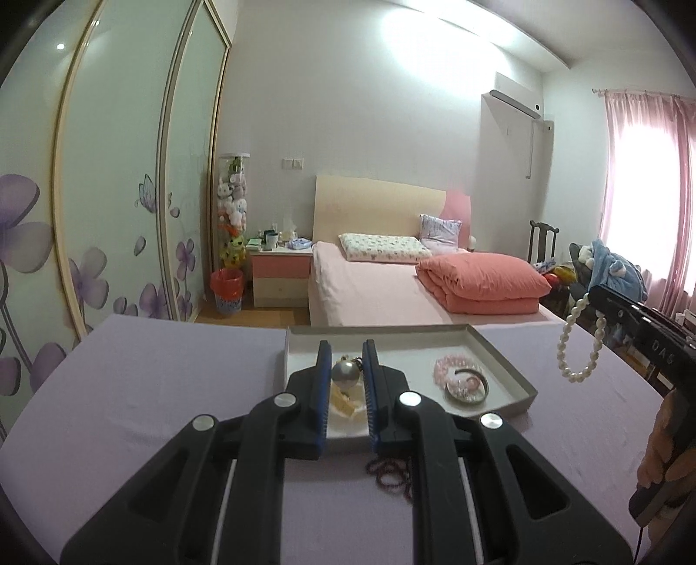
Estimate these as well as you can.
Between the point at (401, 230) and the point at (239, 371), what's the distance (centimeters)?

213.2

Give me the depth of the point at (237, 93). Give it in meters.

1.675

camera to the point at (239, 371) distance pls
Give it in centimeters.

33.6

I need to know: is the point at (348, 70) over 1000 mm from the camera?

yep

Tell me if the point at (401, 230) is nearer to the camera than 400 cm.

yep

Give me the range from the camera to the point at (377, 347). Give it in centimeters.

42.2

